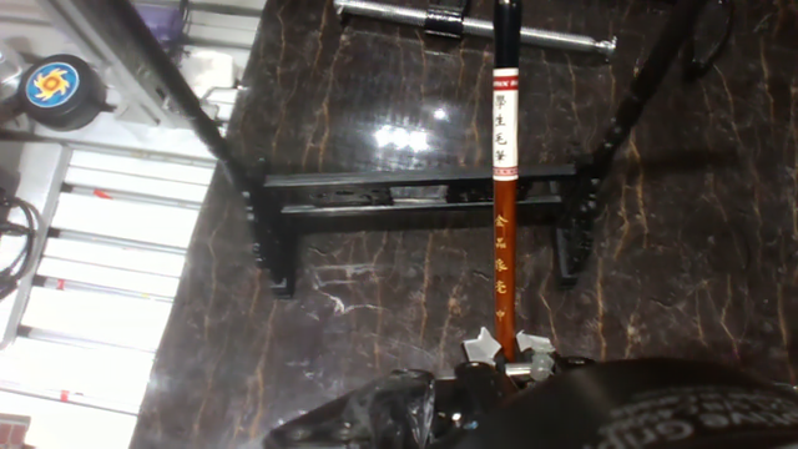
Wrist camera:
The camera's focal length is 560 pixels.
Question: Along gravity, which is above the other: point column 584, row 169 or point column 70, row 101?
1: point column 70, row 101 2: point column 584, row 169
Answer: 2: point column 584, row 169

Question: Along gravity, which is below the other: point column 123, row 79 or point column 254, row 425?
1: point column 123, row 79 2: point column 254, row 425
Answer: 2: point column 254, row 425

